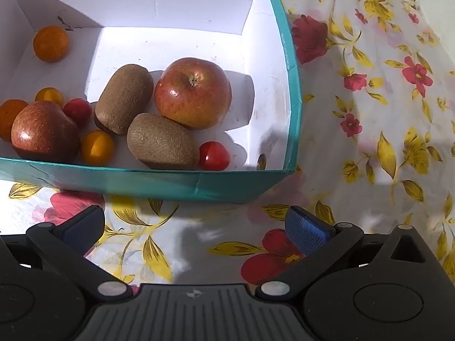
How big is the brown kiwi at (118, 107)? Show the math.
Real size: about 7.0 cm
Edges: (105, 131), (143, 67)
Apparent size = sqrt((143 - 105)^2 + (131 - 67)^2) = 74 px
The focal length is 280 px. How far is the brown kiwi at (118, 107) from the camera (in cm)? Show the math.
Depth = focal length * real size / apparent size = 280 * 7.0 / 74 = 26.5 cm
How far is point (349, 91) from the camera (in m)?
0.296
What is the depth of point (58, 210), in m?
0.237
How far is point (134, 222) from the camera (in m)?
0.238
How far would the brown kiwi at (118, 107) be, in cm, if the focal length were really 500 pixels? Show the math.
Depth = focal length * real size / apparent size = 500 * 7.0 / 74 = 47.3 cm
